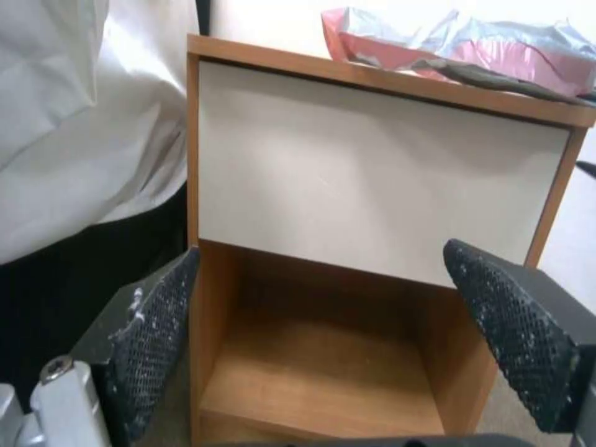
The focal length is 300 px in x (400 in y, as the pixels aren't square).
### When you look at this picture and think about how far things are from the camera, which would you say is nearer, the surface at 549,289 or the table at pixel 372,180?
The surface at 549,289 is closer to the camera.

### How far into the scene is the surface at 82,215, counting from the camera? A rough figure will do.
It's 250 mm away.

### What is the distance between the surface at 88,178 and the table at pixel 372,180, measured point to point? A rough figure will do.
I get 268 mm.

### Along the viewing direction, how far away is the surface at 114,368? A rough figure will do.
The surface at 114,368 sits about 72 mm away.

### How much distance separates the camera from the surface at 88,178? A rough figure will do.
Somewhere near 257 mm.

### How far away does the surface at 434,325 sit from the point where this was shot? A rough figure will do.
It's about 552 mm away.

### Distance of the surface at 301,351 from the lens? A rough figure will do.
It's 560 mm away.

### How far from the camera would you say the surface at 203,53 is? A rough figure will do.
Maybe 284 mm.

